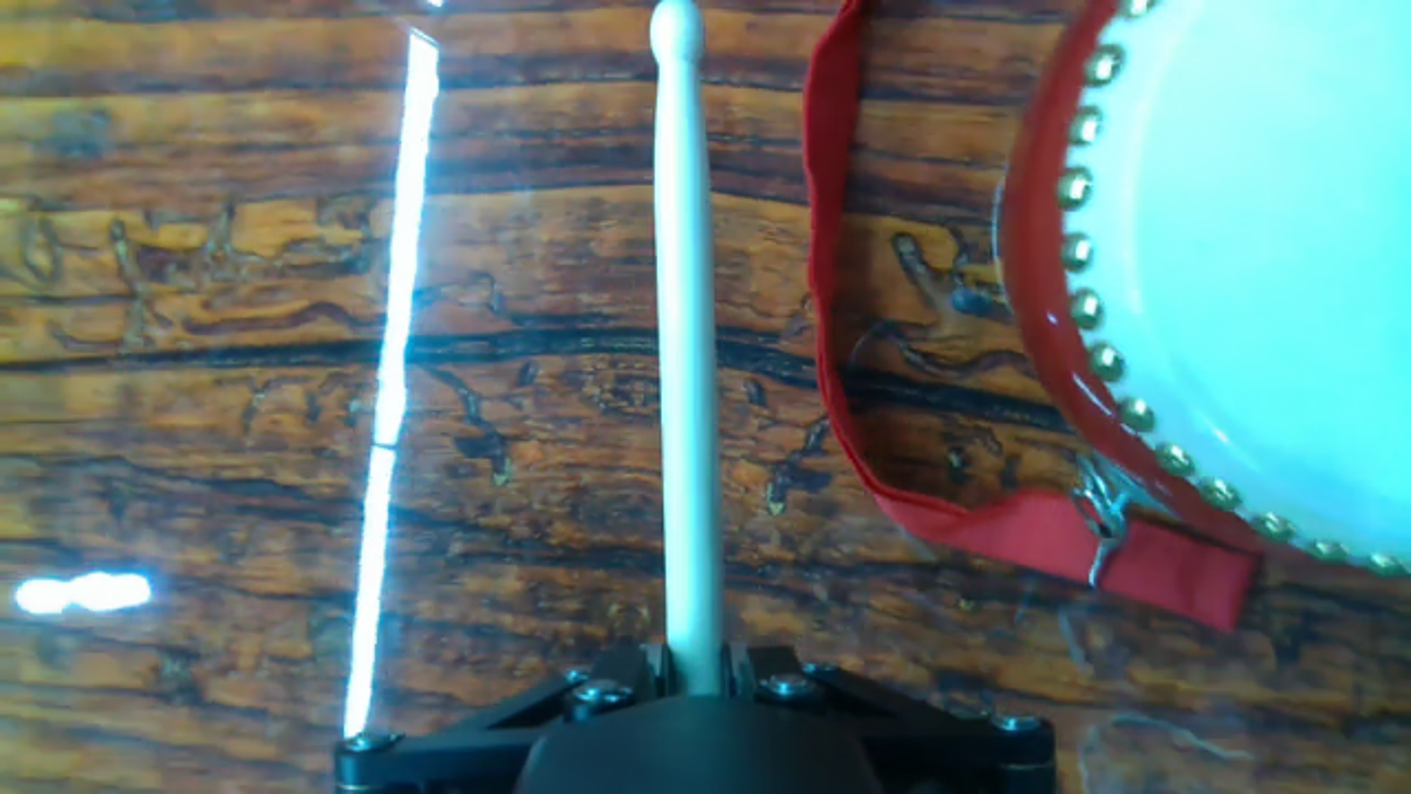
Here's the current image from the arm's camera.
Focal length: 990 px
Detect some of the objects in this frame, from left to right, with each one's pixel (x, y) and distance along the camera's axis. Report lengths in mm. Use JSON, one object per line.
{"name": "red fabric strap", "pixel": [1037, 530], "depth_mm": 325}
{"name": "red drum", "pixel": [1207, 204], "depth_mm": 208}

